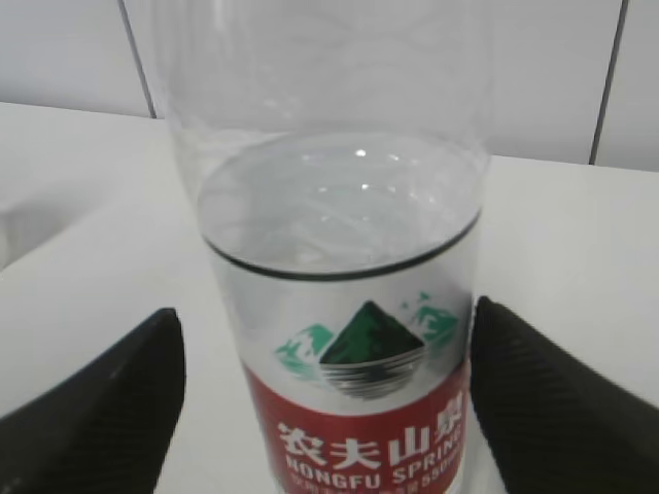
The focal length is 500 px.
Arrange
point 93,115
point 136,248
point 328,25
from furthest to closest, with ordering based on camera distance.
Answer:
point 93,115
point 328,25
point 136,248

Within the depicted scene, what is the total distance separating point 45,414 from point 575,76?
0.370m

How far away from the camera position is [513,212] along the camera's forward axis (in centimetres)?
32.6

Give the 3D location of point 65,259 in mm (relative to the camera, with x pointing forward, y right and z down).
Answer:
(331, -173, 20)

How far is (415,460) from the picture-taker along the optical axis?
0.413ft

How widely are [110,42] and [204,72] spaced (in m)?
0.107

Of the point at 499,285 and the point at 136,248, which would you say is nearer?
the point at 499,285

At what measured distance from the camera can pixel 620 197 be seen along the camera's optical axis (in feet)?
1.076

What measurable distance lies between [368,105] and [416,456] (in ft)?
1.110

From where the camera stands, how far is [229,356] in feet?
0.809

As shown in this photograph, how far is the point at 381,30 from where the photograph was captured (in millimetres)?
383

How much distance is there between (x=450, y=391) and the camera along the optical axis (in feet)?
0.398

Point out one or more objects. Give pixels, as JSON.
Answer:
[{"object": "bottle", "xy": [340, 257]}]

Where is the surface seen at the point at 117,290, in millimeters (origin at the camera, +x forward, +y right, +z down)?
(299, -126, 37)

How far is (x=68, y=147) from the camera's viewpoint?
49.0cm

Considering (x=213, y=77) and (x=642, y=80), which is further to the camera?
(x=213, y=77)

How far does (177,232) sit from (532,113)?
269mm

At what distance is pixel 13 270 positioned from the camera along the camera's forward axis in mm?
327
